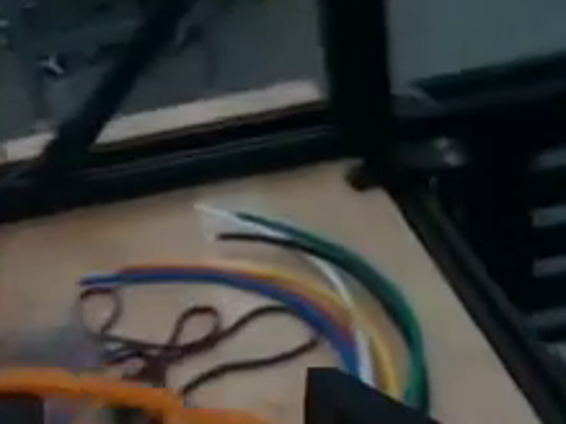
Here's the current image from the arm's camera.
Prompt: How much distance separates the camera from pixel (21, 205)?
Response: approx. 59 cm

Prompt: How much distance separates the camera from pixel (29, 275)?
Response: approx. 51 cm

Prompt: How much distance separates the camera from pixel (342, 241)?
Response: approx. 51 cm

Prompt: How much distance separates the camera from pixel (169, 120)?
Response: approx. 67 cm

